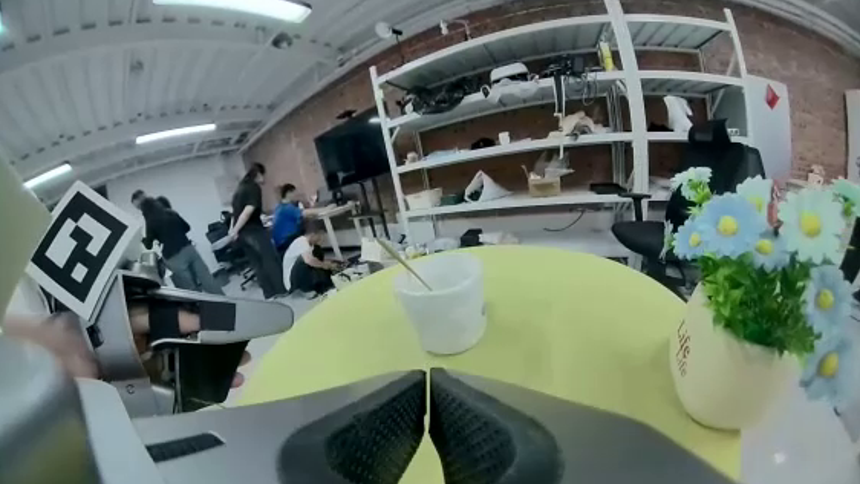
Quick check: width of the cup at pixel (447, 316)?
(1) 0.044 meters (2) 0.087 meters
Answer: (2) 0.087 meters
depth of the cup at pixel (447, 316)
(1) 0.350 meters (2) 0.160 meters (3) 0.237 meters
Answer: (3) 0.237 meters
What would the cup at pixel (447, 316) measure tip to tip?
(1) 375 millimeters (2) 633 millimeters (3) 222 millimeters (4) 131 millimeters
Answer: (4) 131 millimeters
